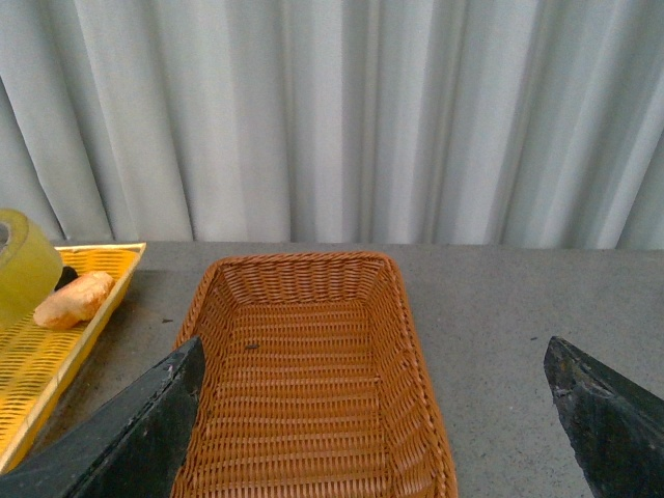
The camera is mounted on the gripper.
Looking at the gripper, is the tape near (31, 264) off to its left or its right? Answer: left
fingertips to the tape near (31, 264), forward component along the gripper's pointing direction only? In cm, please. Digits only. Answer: 22.8
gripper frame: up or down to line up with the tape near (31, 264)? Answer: down
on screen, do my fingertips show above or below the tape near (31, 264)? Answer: below
